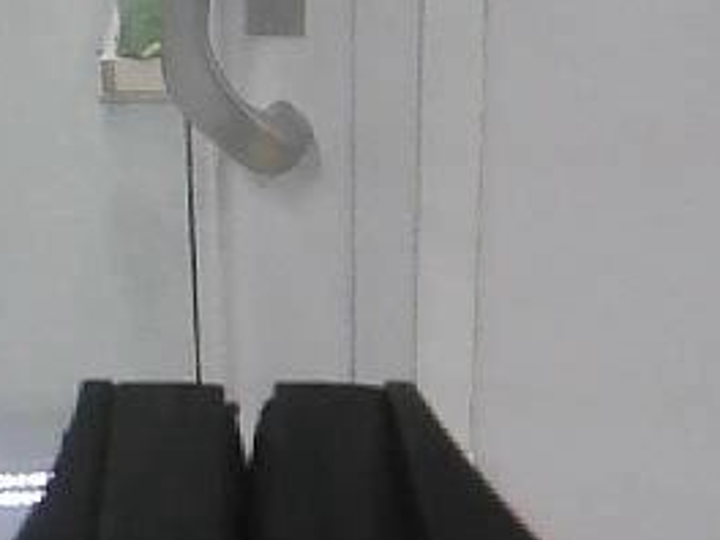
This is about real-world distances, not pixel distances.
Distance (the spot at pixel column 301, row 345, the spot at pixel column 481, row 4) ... 18.2 cm
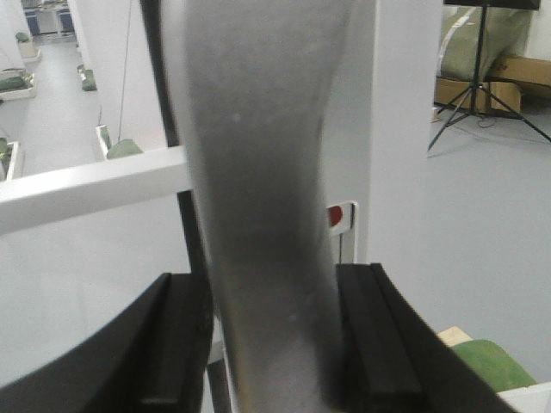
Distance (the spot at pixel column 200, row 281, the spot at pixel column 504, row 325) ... 143.2 cm
